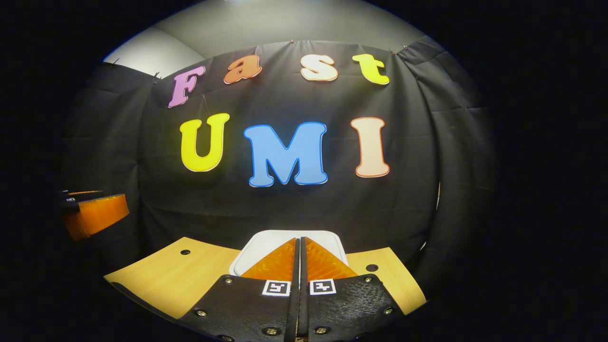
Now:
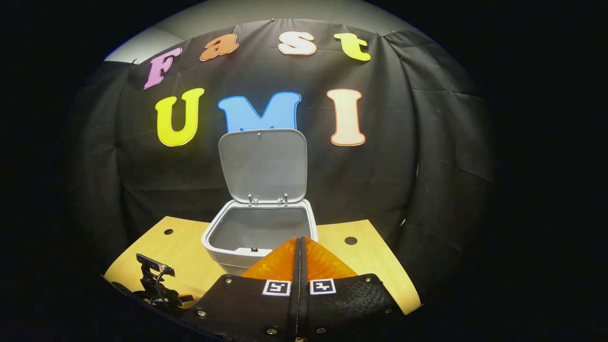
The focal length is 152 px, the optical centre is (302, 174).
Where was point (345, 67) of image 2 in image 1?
[366, 93]
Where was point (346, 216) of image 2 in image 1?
[369, 245]
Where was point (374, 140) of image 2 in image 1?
[397, 169]
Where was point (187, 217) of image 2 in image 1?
[207, 241]
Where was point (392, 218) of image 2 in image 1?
[413, 244]
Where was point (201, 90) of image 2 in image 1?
[226, 116]
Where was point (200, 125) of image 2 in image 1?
[225, 152]
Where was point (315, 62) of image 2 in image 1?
[337, 88]
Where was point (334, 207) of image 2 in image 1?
[358, 238]
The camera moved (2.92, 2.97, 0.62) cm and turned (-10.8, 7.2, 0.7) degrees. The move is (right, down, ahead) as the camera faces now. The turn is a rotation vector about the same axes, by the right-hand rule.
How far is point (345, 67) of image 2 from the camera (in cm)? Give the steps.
Same point in image 1: (366, 93)
Lens distortion: too large to triangulate
Depth ≈ 52.2 cm
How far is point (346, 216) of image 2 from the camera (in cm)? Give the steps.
Same point in image 1: (369, 245)
Lens distortion: too large to triangulate
Depth ≈ 75.2 cm
